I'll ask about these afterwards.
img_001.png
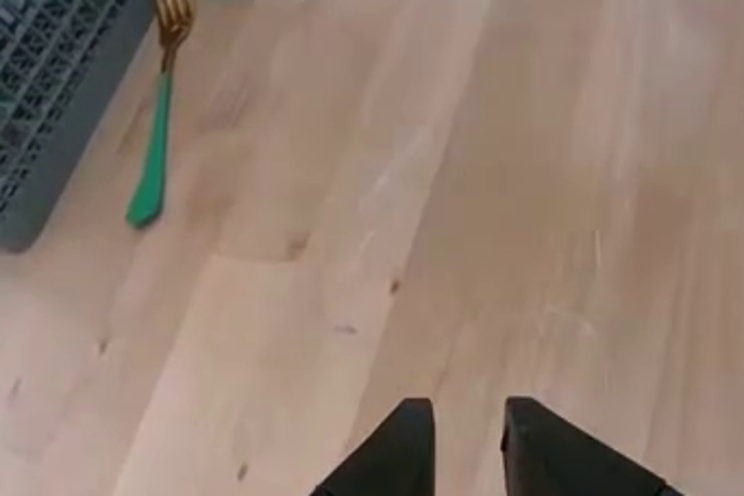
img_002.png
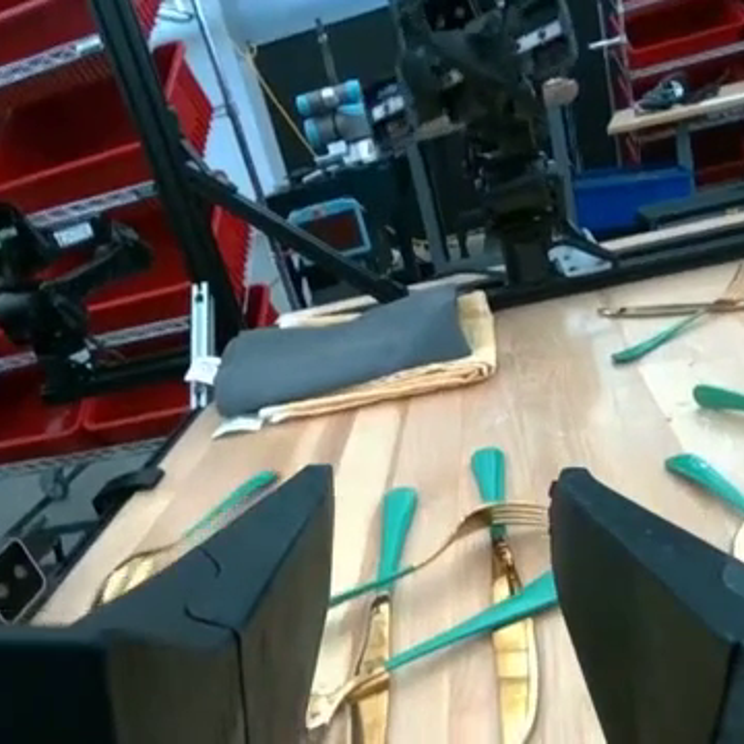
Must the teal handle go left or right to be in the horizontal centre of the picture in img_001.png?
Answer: right
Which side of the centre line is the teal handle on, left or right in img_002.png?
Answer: right
